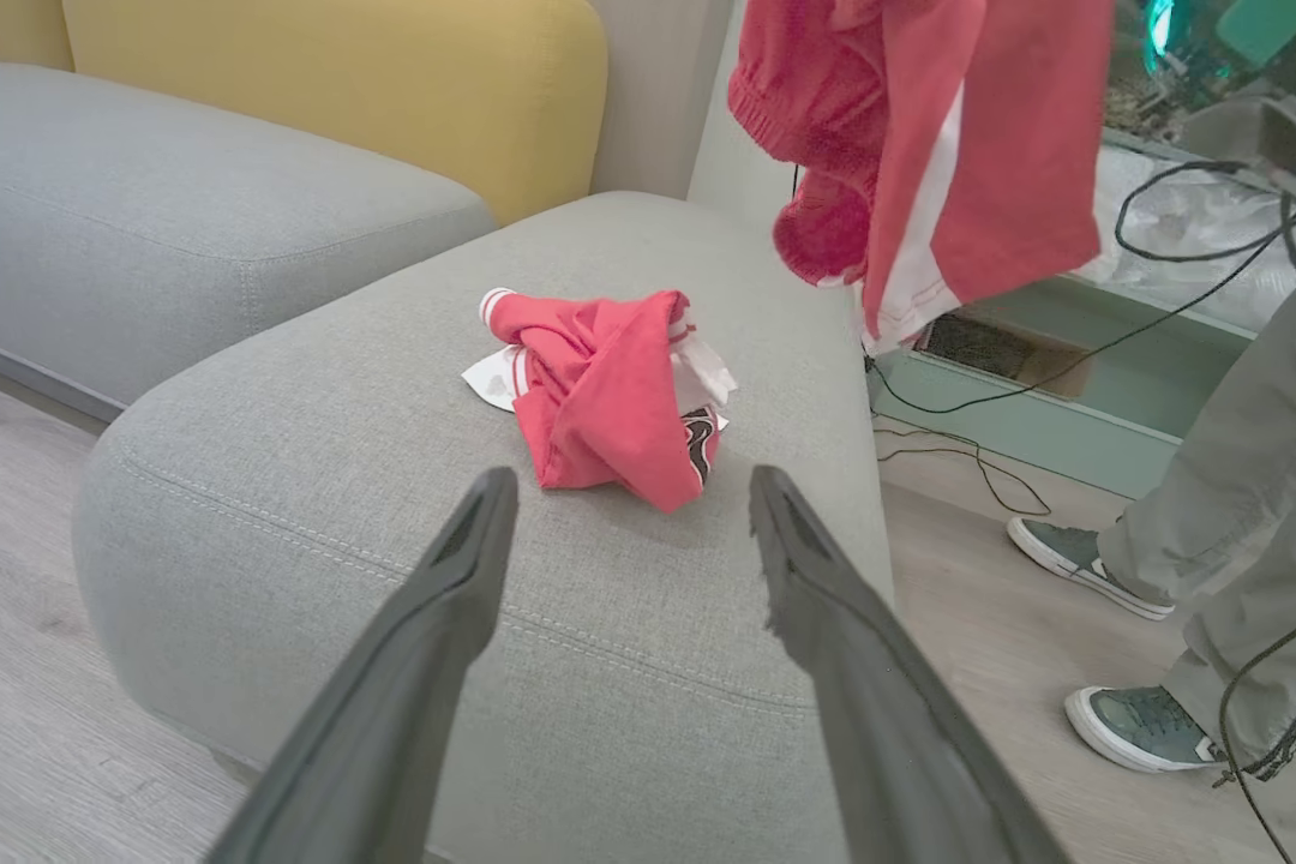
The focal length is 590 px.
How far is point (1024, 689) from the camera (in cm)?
77.7
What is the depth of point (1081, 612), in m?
0.936
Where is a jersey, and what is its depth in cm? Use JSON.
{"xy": [601, 396], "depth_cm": 30.8}
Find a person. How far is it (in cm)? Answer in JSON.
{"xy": [1265, 479], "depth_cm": 71.0}
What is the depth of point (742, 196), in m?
1.404
